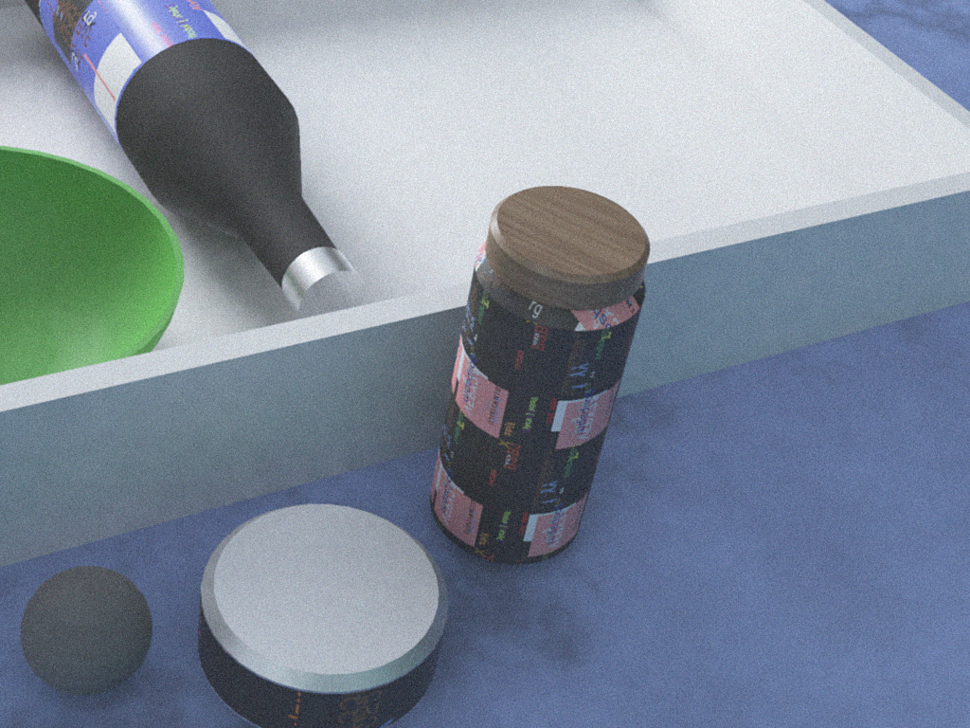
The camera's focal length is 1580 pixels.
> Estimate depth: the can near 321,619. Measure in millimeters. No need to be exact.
approximately 530 millimetres
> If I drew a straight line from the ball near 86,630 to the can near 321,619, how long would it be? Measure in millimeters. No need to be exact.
approximately 76 millimetres
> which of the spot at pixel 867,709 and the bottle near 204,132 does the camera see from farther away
the bottle near 204,132
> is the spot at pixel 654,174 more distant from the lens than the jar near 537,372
yes
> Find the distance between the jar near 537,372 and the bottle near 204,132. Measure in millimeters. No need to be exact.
approximately 227 millimetres
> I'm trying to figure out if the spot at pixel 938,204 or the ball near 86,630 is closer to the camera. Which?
the ball near 86,630
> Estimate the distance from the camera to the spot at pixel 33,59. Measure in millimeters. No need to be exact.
approximately 828 millimetres
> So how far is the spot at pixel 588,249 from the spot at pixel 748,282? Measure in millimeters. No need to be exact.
approximately 180 millimetres
